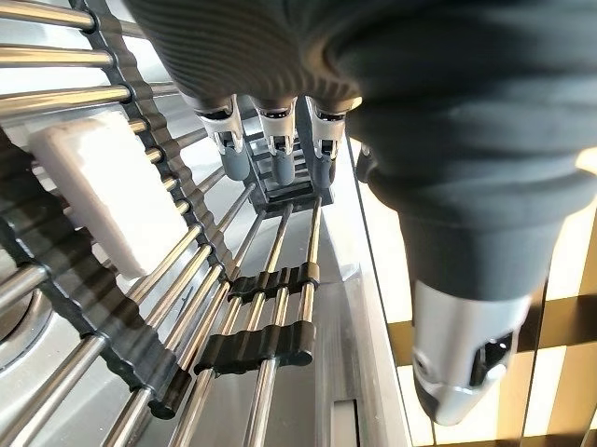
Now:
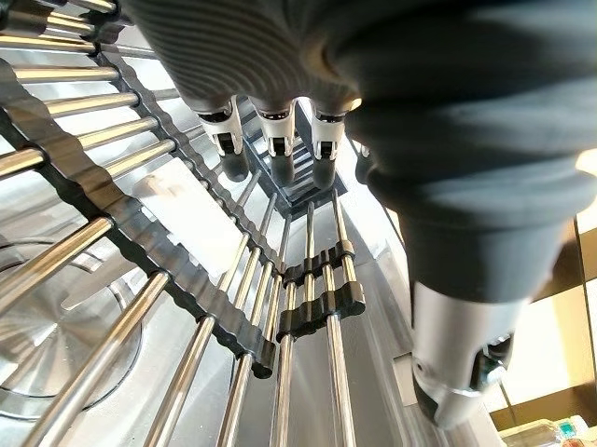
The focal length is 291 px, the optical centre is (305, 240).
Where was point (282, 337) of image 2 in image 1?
[201, 370]
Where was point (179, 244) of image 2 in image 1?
[83, 229]
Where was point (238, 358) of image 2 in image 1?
[131, 391]
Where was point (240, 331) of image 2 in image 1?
[142, 358]
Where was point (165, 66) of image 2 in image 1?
on the gripper
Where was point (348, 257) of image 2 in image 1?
[310, 285]
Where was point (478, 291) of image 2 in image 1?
on the gripper
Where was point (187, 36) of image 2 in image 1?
on the gripper
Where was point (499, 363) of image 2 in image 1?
on the gripper
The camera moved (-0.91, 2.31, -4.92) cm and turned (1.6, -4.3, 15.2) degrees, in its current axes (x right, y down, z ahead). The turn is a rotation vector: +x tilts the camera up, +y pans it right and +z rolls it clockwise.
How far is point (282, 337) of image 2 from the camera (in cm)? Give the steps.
Match in image 1: (201, 370)
Lens distortion: small
Without the rotation = (201, 370) rotated by (-1.6, 4.3, -15.2) degrees = (262, 397)
Shift in y = 397 - 337 = 60 px
Pixels from centre = 397 - 240 = 157 px
Depth = (focal length * move down - pixels from centre * move ahead) / shift = (291 * 2.31 - 157 * (-4.92)) / 60 = (672.21 - (-772.44)) / 60 = 1444.65 / 60 = 24.1 cm
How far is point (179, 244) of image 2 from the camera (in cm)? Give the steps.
Match in image 1: (83, 229)
Lens distortion: small
Without the rotation = (83, 229) rotated by (-1.6, 4.3, -15.2) degrees = (121, 290)
Shift in x = 121 - 179 = -58 px
Pixels from centre = 121 - 305 = -184 px
Depth = (focal length * move right - pixels from centre * move ahead) / shift = (291 * (-0.91) - (-184) * (-4.92)) / (-58) = (-264.81 - 905.28) / (-58) = -1170.09 / (-58) = 20.2 cm
